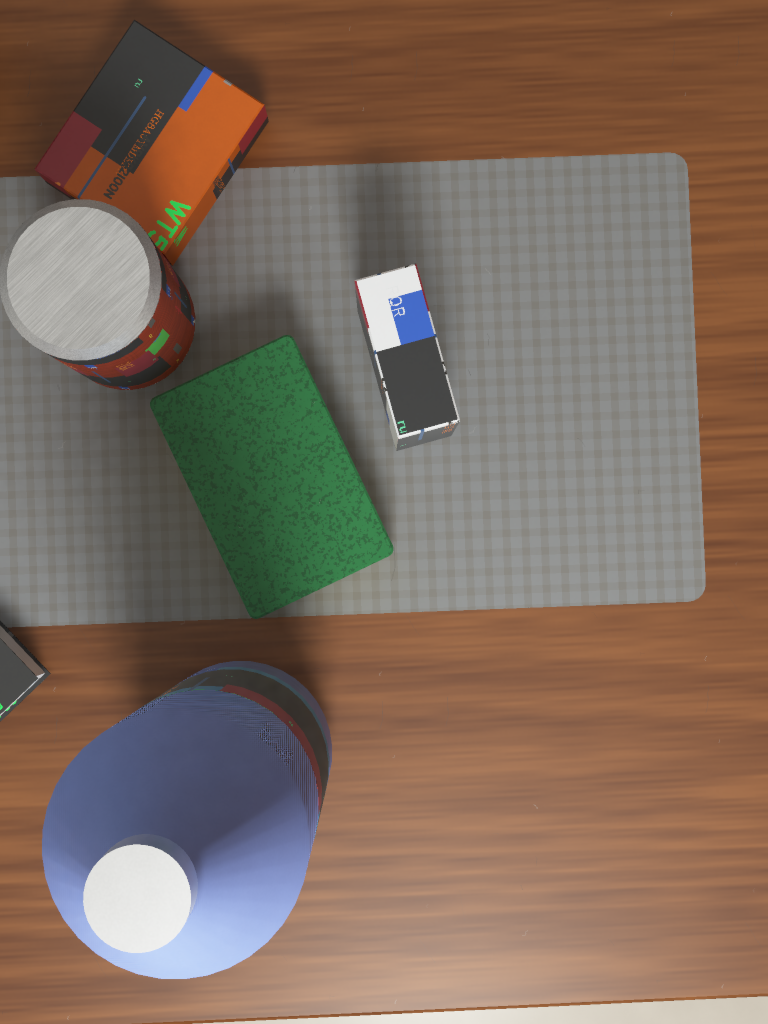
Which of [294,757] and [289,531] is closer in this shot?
[294,757]

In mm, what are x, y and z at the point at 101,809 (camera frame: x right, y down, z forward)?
(-86, 91, 469)

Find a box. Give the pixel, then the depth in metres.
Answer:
(154,138), 0.714 metres

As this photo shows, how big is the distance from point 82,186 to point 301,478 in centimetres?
17.1

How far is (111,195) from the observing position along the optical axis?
71.3cm

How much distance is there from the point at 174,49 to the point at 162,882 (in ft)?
1.417

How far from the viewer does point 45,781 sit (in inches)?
28.98

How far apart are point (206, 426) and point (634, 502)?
0.209m

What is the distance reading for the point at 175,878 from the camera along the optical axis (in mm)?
426

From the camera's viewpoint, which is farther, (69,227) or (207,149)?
(207,149)

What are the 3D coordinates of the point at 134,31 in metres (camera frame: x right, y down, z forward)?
(-0.116, -0.224, 0.715)

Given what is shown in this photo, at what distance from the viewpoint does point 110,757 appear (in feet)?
1.607

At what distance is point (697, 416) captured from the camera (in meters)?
0.741

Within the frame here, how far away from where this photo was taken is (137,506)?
29.10 inches

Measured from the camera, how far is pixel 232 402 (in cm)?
70.1

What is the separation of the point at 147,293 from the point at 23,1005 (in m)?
0.352

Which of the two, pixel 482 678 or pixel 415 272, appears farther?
pixel 482 678

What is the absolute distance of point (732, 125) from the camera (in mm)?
745
